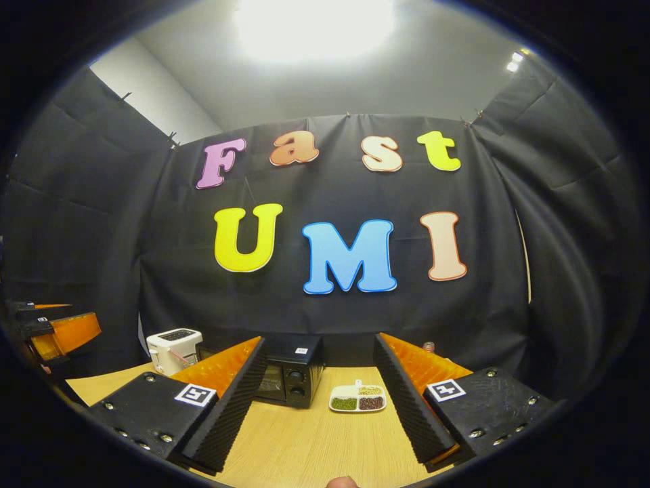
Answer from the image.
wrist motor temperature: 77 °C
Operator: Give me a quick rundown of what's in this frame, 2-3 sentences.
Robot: Fisheye view of a light wooden table with a black toaster oven, a white container and a white divided dish holding small portions of food. Two black and orange gripper fingers with square markers reach in from the sides. Behind the table, colorful letters spelling "Fast UMI" hang on a black cloth backdrop under a bright ceiling light.
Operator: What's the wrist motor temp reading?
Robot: The wrist motor temperature is 77 °C.
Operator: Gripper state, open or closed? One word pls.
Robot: Open
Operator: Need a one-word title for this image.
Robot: Workspace
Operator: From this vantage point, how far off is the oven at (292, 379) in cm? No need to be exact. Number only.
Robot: 41
